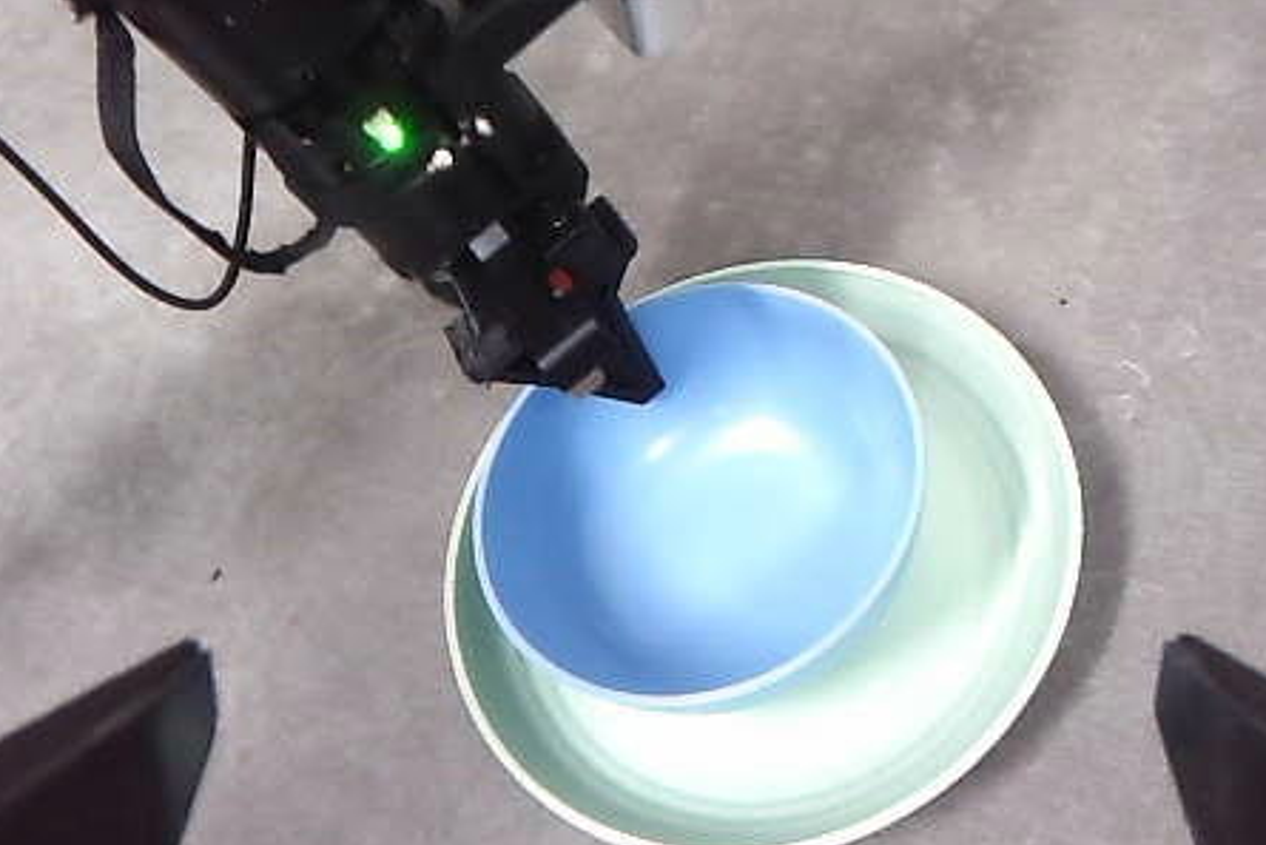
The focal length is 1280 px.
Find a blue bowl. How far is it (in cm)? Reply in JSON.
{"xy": [678, 547], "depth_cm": 42.1}
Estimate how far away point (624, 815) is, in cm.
37.3
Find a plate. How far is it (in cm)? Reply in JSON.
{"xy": [786, 775], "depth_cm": 37.4}
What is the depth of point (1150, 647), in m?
0.363
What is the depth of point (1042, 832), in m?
0.346
